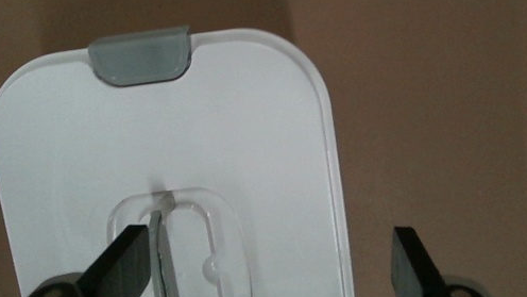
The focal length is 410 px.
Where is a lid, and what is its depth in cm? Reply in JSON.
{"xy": [262, 121], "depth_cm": 27.4}
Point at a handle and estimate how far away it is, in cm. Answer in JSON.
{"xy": [164, 278], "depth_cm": 28.0}
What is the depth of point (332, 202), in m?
0.283
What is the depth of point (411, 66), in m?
0.422
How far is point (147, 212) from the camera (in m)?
0.284
